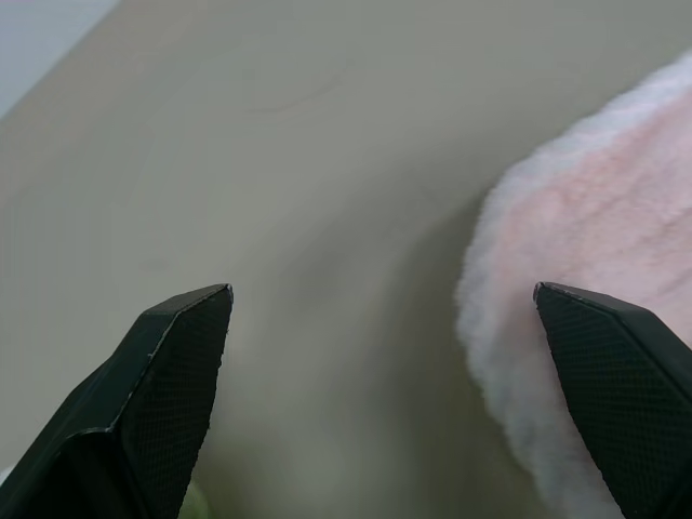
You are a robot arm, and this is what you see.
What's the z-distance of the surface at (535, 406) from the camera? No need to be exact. 10 cm
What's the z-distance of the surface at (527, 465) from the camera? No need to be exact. 9 cm
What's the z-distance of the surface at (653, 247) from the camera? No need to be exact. 11 cm
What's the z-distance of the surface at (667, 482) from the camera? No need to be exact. 6 cm
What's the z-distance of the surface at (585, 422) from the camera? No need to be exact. 8 cm
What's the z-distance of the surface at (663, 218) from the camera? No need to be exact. 11 cm
